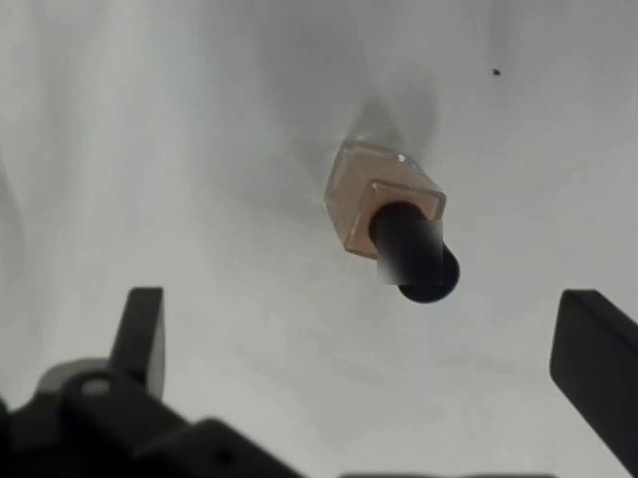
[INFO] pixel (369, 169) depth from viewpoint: 23.9 centimetres
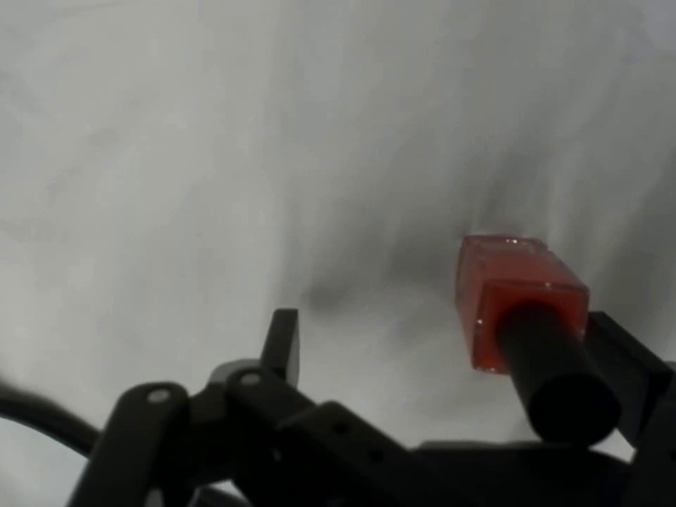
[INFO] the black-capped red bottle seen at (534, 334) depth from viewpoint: 11.6 centimetres
